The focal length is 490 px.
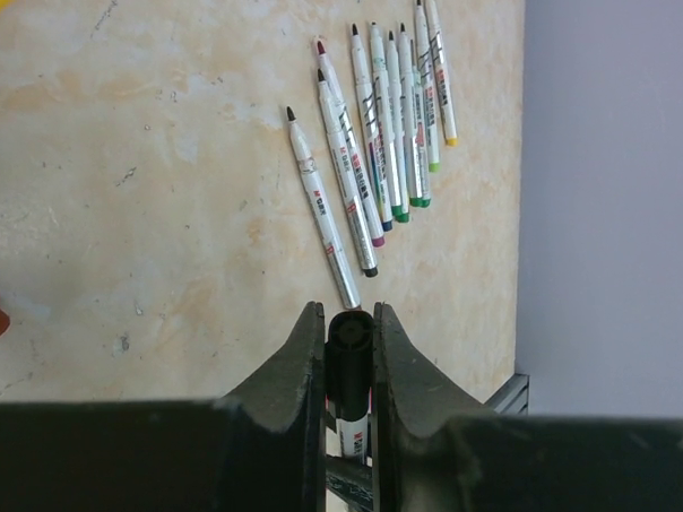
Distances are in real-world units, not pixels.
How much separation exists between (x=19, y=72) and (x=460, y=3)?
1.348 feet

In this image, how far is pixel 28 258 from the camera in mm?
159

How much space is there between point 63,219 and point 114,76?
5.6cm

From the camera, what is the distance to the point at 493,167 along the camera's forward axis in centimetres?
56.4

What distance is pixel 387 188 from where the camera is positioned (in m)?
0.335

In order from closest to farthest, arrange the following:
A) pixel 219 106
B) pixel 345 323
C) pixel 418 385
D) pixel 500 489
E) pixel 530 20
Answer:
pixel 500 489 < pixel 418 385 < pixel 345 323 < pixel 219 106 < pixel 530 20

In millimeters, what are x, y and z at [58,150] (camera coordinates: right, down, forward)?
(-95, -35, 165)

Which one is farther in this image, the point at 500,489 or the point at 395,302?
the point at 395,302

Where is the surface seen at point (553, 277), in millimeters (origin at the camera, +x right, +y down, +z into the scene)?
(312, 32, 709)

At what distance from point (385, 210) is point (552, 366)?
513 mm

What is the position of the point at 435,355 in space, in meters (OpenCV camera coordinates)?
(0.087, 0.091, 0.447)

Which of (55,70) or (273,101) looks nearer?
(55,70)

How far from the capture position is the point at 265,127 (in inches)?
9.71

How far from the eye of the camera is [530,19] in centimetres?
71.2

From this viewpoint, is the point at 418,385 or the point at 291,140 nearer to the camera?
the point at 418,385

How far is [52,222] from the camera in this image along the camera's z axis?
164 millimetres

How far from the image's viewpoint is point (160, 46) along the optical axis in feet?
0.637

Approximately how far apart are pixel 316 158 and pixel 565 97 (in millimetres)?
553

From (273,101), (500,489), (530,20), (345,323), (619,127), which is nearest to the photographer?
(500,489)

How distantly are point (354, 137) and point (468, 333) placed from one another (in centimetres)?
30.0

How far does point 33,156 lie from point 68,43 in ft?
0.135

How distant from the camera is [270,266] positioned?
0.256 m

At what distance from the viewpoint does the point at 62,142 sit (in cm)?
16.5
